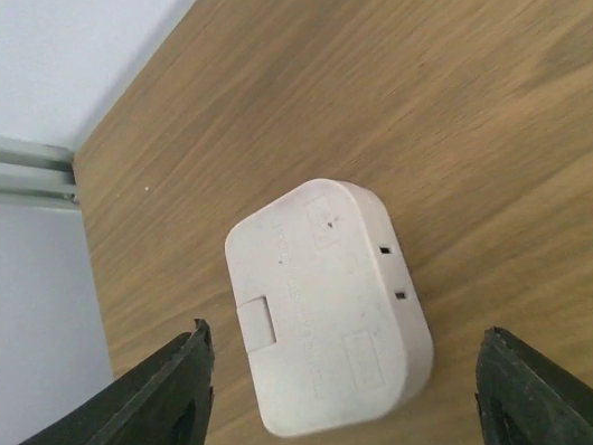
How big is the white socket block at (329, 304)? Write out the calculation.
Actual size ≈ 6.3 cm
Edges: (302, 186), (356, 422)
Size in the image = √((356 − 302)² + (422 − 186)²) = 242 px
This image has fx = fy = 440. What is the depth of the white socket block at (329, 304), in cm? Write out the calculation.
Distance from the camera = focal length × actual size / size in the image = 440 × 6.3 / 242 = 11.5 cm
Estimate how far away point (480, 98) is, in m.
0.115
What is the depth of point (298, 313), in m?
0.120
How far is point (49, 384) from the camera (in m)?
0.231
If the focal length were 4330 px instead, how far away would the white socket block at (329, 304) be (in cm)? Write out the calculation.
Distance from the camera = focal length × actual size / size in the image = 4330 × 6.3 / 242 = 112.7 cm
